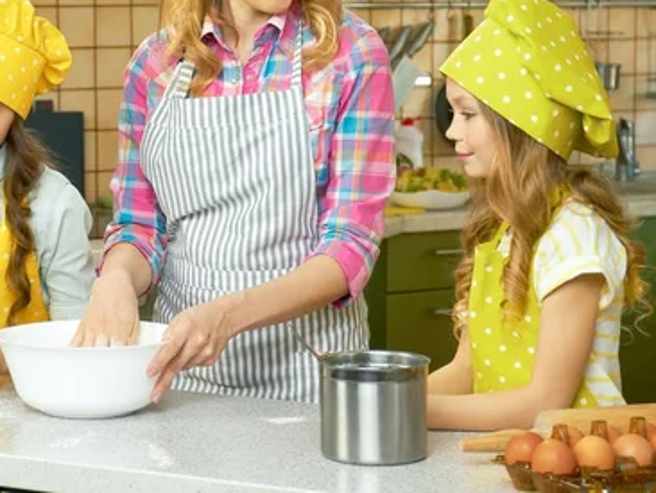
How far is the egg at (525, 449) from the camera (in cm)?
181.7
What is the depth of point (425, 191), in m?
4.582
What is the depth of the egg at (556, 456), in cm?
176.8
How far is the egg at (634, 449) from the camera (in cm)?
178.3
